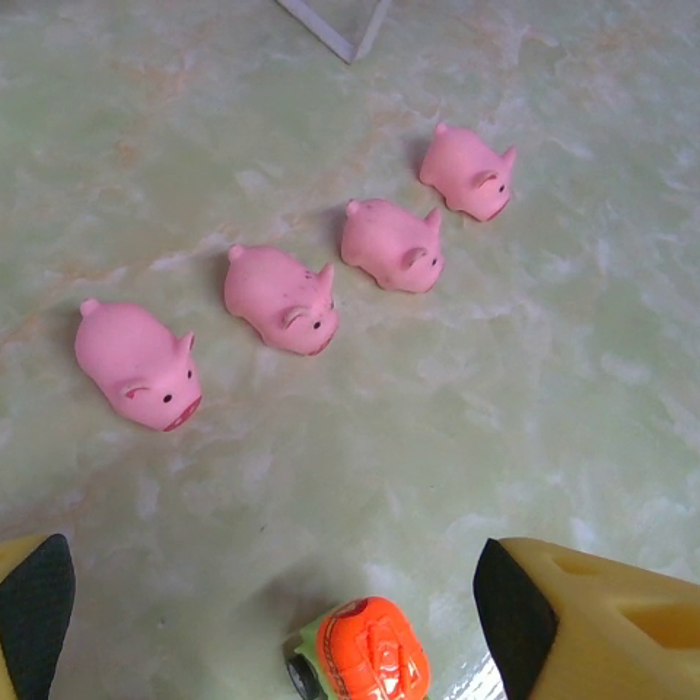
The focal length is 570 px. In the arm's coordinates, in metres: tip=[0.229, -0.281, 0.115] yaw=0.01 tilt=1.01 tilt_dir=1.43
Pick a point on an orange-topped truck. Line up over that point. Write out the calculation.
Orange-topped truck: pixel (365, 656)
Spot straight below the gripper: (201, 584)
Error right in the picture ~ 0.040 m
Error up in the picture ~ -0.019 m
Picture right, in the arm's axes = (cos(yaw), sin(yaw)) = (cos(0.01), sin(0.01)) = (1.000, 0.010)
Picture up, in the arm's axes = (-sin(yaw), cos(yaw)) = (-0.010, 1.000)
Move = error right * picture right + error up * picture up = 0.040 * (1.000, 0.010) + (-0.019) * (-0.010, 1.000) = (0.040, -0.019) m
Target = tip + move = (0.229, -0.281) + (0.040, -0.019) = (0.269, -0.300) m
Length of the move = sqrt(0.040**2 + (-0.019)**2) = 0.044 m
Lined up before the move (within 0.02 m)? 0.044 >= 0.02, so no
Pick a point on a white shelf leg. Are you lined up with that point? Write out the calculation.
White shelf leg: pixel (327, 32)
Spot straight below the gripper: (201, 584)
Error right in the picture ~ 0.046 m
Error up in the picture ~ 0.280 m
Picture right, in the arm's axes = (cos(yaw), sin(yaw)) = (cos(0.01), sin(0.01)) = (1.000, 0.010)
Picture up, in the arm's axes = (-sin(yaw), cos(yaw)) = (-0.010, 1.000)
Move = error right * picture right + error up * picture up = 0.046 * (1.000, 0.010) + 0.280 * (-0.010, 1.000) = (0.043, 0.280) m
Target = tip + move = (0.229, -0.281) + (0.043, 0.280) = (0.272, -0.001) m
Length of the move = sqrt(0.043**2 + 0.280**2) = 0.283 m
Lined up (within 0.02 m)? 0.283 >= 0.02, so no
